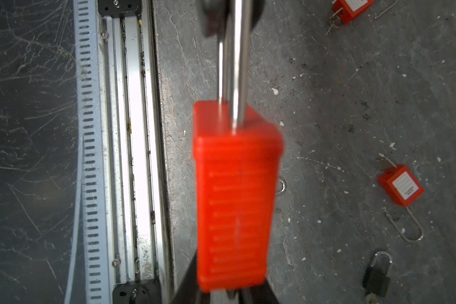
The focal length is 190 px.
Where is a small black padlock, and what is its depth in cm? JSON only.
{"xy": [374, 285], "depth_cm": 6.4}
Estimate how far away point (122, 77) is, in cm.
32.3
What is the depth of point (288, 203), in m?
0.303
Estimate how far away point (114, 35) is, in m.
0.327
